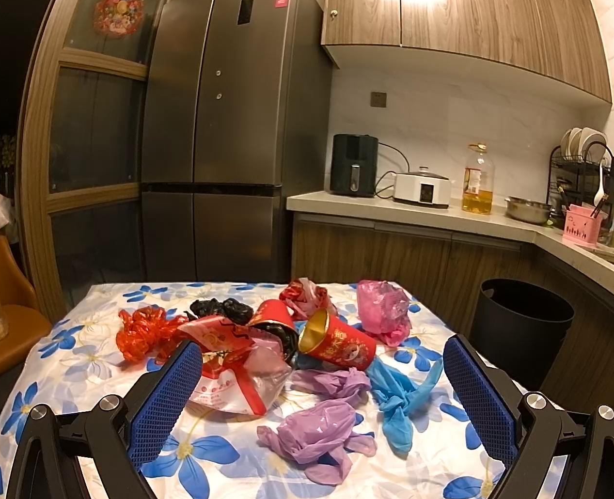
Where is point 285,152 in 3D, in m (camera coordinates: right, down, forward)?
(-0.082, -0.363, 1.065)

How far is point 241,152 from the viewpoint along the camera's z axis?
1022 millimetres

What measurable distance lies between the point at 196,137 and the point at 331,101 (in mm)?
841

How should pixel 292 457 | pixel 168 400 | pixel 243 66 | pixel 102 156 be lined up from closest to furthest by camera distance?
pixel 168 400, pixel 292 457, pixel 243 66, pixel 102 156

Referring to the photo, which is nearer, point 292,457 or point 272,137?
point 292,457

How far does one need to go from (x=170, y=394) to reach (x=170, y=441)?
8.75 inches

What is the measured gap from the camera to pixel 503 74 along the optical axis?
102.6 cm

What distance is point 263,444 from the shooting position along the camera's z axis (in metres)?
0.250

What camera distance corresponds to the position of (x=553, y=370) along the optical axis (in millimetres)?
604

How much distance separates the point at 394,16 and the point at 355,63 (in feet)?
1.266

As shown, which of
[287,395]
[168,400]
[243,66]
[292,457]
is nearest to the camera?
[168,400]

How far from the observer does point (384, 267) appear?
43.43 inches

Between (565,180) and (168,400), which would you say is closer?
(168,400)

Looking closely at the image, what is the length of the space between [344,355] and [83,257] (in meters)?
1.242

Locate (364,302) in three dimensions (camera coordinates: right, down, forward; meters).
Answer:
(0.090, 0.083, 0.457)

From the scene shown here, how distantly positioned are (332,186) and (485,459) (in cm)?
131.5

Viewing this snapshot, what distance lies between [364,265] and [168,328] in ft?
2.805

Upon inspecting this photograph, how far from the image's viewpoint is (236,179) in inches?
41.43

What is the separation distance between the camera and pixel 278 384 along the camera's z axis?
301 mm

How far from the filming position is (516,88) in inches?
44.53

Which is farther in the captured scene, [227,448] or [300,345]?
[300,345]

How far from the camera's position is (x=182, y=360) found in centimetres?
9.5

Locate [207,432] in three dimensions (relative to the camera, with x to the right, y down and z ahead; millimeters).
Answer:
(-106, 187, 251)
